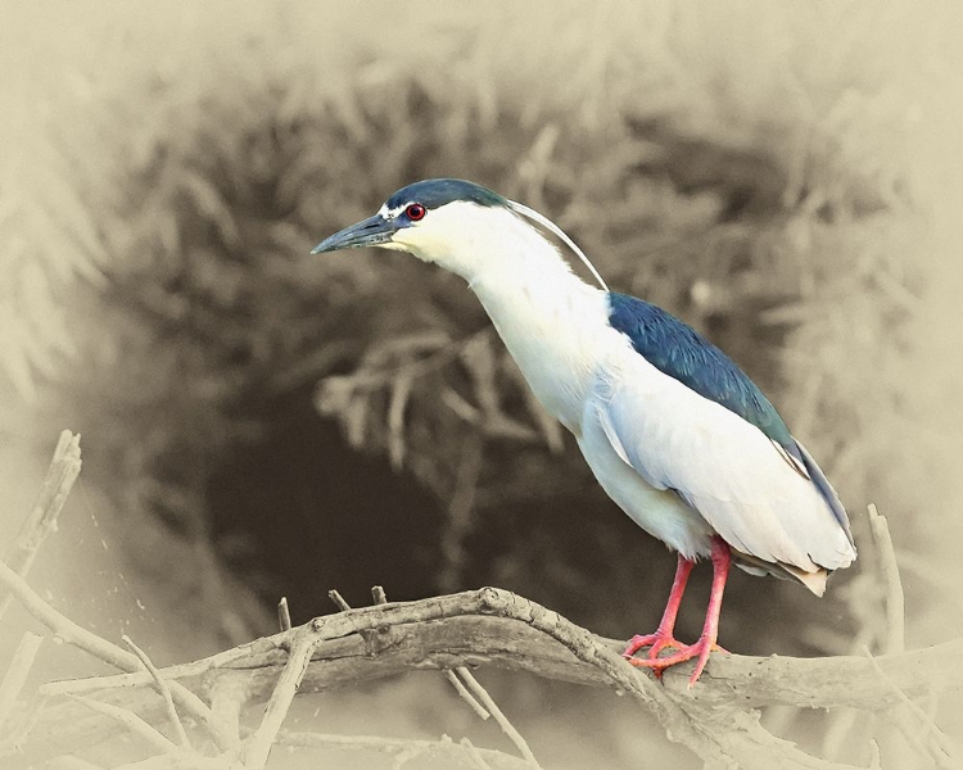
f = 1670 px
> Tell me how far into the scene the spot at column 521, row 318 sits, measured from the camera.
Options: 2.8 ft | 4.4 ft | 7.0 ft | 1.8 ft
4.4 ft
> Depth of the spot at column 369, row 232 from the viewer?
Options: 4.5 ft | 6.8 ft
4.5 ft
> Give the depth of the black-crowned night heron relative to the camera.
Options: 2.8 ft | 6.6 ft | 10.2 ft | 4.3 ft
4.3 ft
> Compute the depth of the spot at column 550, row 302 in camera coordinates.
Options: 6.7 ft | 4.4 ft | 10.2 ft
4.4 ft
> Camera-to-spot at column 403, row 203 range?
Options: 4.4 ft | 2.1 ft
4.4 ft
